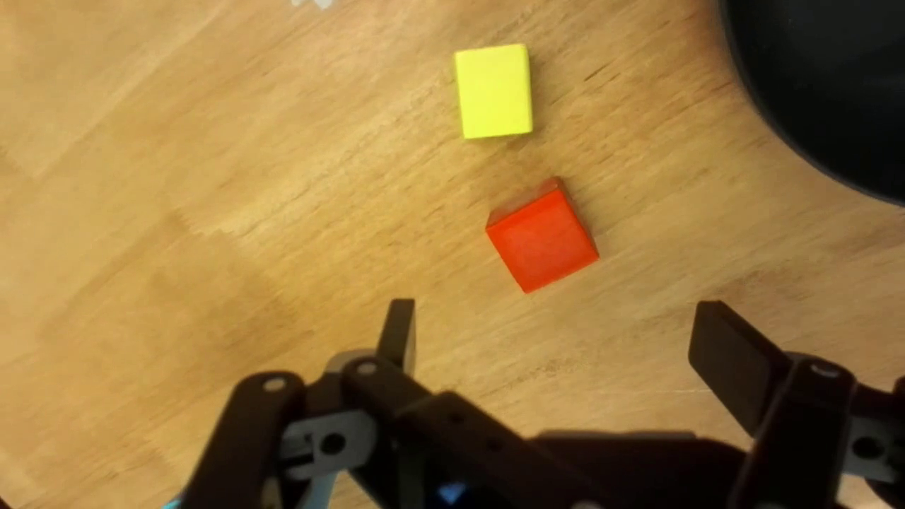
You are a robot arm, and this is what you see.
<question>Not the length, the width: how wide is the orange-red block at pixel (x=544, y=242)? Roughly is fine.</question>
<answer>0.04 m</answer>
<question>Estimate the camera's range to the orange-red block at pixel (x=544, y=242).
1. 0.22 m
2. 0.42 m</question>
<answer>1</answer>
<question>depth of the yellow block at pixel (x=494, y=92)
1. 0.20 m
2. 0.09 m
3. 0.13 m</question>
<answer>1</answer>
